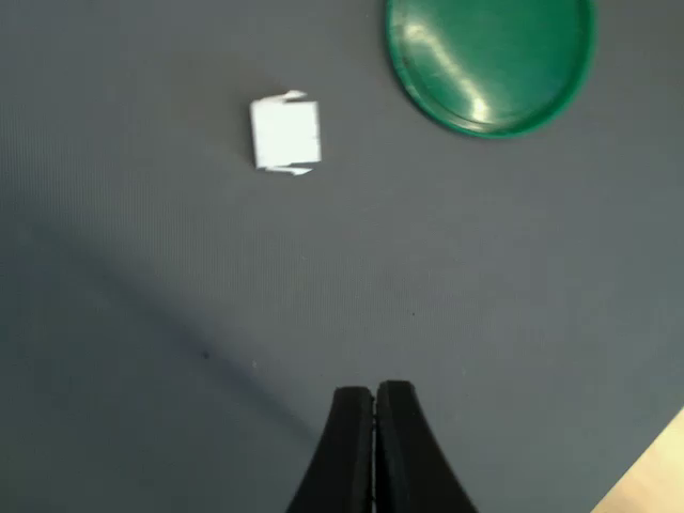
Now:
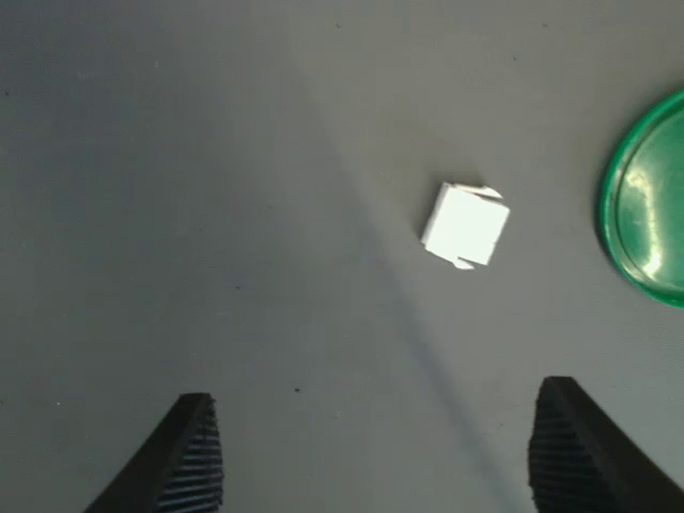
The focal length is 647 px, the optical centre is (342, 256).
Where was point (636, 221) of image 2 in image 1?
[435, 73]
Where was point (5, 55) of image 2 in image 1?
out of view
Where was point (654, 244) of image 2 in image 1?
[462, 87]
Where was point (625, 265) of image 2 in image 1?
[448, 118]
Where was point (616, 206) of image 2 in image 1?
[411, 67]
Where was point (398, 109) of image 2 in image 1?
[179, 52]
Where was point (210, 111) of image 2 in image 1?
[8, 118]
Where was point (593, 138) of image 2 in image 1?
[363, 15]
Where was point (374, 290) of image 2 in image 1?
[235, 227]
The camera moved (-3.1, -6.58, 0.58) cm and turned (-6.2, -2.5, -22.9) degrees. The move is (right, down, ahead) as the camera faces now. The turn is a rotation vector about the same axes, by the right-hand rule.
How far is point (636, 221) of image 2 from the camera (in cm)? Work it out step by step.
Match in image 1: (435, 73)
Lens distortion: small
With the camera's turn undone = (435, 73) rotated by (6.2, 2.5, 22.9) degrees = (548, 54)
Shift in y = 54 − 221 = -167 px
Pixels from centre = 54 − 256 = -202 px
Depth = (focal length × move down − pixels from centre × move ahead) / shift = (647 × (-6.58) − (-202) × 0.58) / (-167) = (-4257.26 − (-117.16)) / (-167) = -4140.1 / (-167) = 24.8 cm
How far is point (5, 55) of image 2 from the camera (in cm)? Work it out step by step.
Match in image 1: out of view, so can't triangulate
Depth by eye ≈ 21.8 cm
